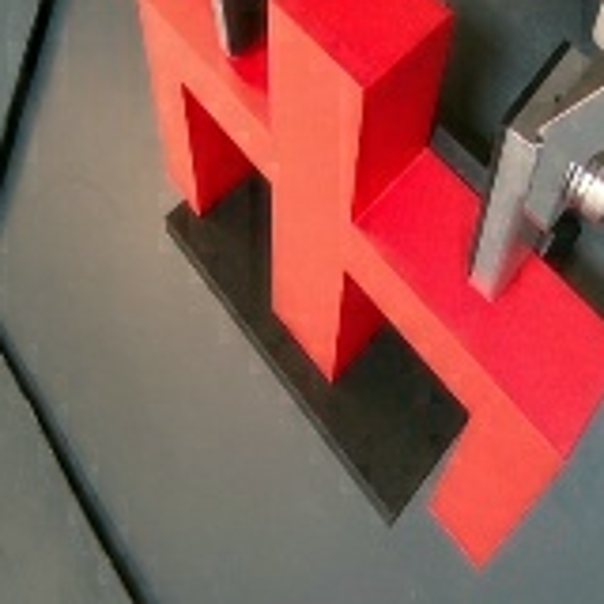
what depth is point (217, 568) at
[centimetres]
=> 28.0 cm
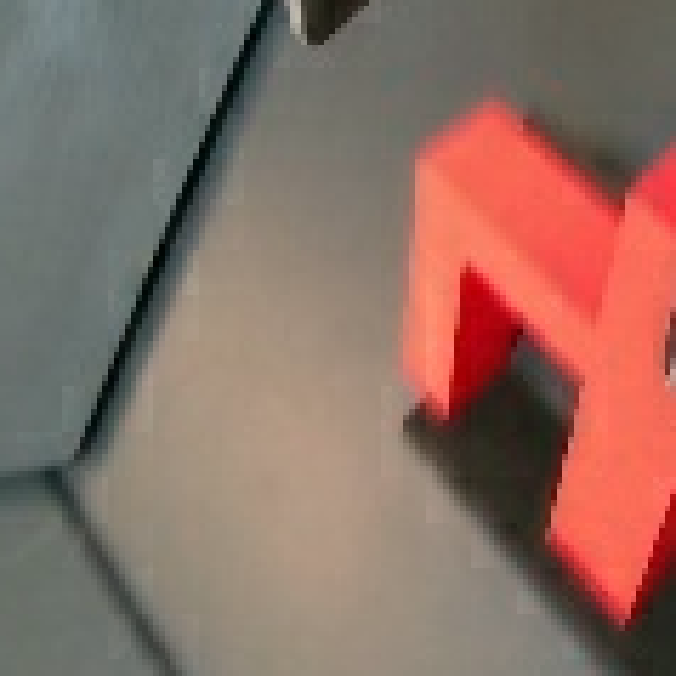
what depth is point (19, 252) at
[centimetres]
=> 39.1 cm
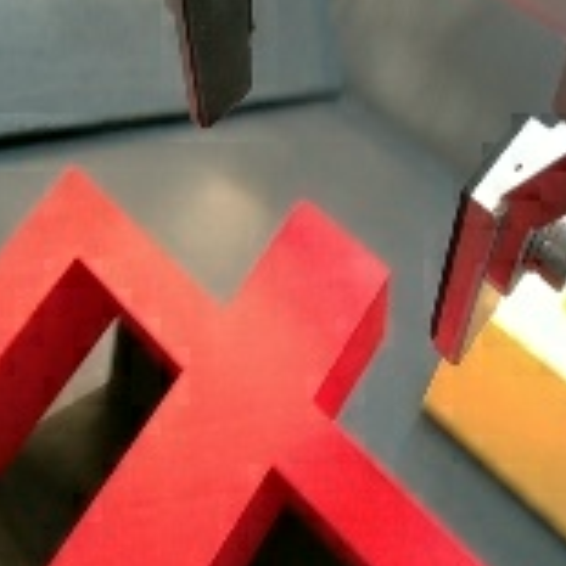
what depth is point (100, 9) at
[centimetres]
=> 37.1 cm
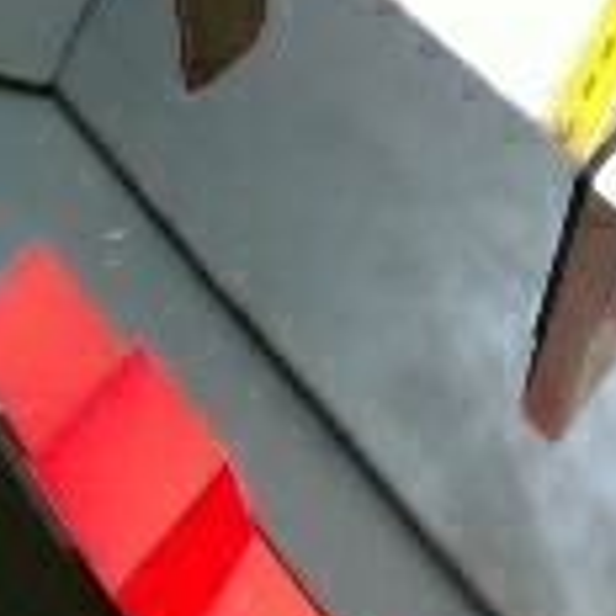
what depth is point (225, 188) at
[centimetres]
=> 49.3 cm
